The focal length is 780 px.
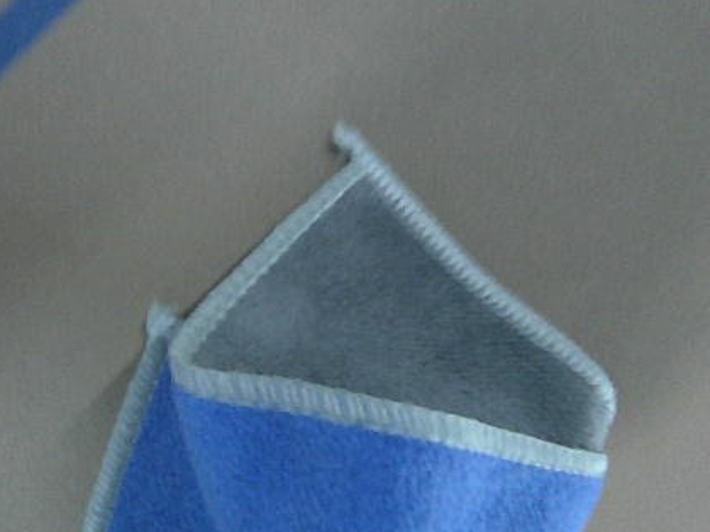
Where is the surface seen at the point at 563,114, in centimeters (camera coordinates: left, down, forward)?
(-5.5, -4.0, 21.7)

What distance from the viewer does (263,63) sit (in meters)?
0.20

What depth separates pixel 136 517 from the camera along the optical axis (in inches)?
7.76

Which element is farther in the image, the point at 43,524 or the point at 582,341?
the point at 582,341

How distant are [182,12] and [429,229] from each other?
0.08 meters

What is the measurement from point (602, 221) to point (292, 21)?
0.10m

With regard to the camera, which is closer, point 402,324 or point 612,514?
point 402,324

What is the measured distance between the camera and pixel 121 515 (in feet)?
0.65

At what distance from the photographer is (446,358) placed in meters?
0.21

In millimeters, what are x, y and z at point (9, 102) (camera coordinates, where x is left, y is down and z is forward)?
(84, -40, 187)

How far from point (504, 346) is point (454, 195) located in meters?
0.04

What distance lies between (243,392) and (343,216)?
54mm

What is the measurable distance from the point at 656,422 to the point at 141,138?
0.547 ft

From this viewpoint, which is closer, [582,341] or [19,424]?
[19,424]

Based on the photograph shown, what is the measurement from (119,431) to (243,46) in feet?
0.34

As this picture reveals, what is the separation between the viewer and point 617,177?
0.732 ft

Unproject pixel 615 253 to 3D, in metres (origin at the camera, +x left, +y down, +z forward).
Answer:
(-0.072, -0.003, 0.226)

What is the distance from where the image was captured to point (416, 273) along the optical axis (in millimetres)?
213

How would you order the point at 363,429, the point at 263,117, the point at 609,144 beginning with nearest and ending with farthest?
the point at 363,429 < the point at 263,117 < the point at 609,144

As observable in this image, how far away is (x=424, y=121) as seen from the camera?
210 millimetres

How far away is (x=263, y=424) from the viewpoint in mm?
181

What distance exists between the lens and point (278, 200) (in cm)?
20.4

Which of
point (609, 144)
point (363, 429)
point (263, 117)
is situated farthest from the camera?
point (609, 144)
